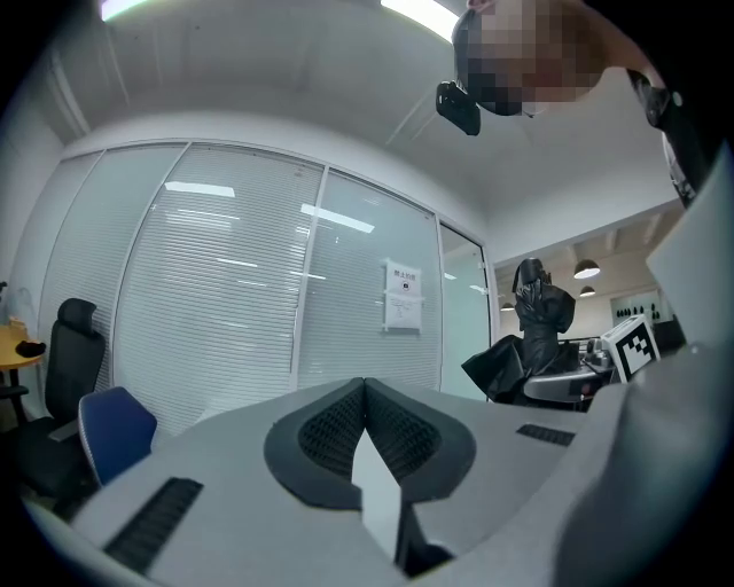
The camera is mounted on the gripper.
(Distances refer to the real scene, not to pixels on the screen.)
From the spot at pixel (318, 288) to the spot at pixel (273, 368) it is 48.1 cm.
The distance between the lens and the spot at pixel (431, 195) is 153.9 cm.
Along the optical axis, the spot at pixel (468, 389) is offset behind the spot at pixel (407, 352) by 27.3 cm.
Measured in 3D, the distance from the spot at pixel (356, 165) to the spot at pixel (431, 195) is 82.1 cm.
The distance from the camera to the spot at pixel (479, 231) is 185.3 cm.
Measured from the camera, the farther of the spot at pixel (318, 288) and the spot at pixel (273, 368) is the spot at pixel (318, 288).
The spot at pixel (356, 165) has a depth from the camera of 119.3 cm.
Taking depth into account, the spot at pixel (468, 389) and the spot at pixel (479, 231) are 181.9 cm apart.
